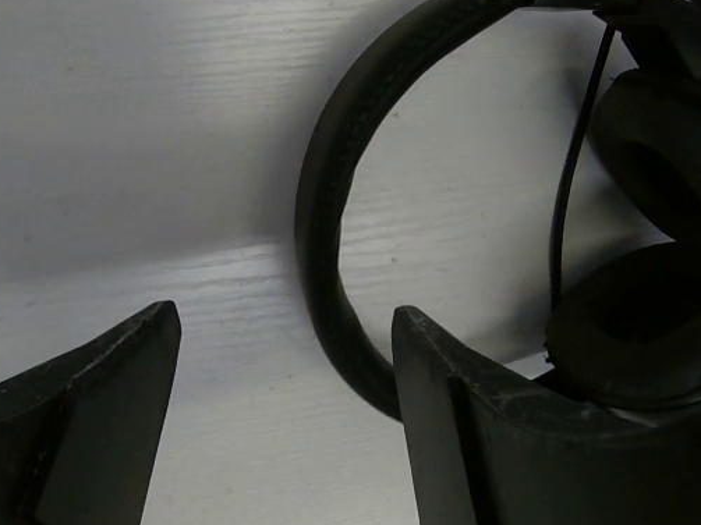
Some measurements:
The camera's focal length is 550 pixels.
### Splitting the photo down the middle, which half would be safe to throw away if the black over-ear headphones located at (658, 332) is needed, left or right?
left

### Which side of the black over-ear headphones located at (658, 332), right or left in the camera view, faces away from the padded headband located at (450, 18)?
right

